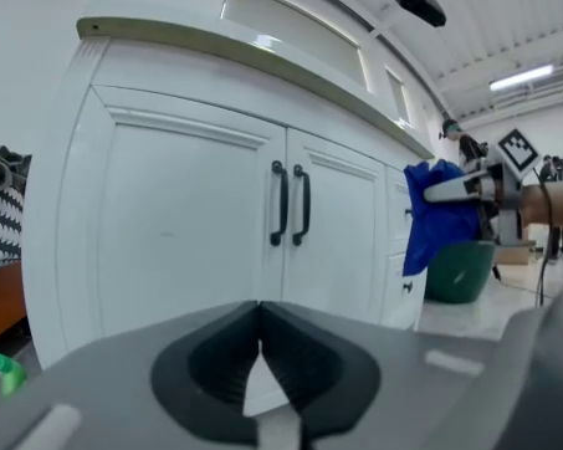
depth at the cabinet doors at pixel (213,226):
22.0 cm
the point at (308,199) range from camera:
27.7 cm
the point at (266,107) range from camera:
25.7 cm
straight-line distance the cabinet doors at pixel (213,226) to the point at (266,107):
20.0 cm
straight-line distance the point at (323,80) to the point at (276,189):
22.5 cm
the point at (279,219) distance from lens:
26.8 cm
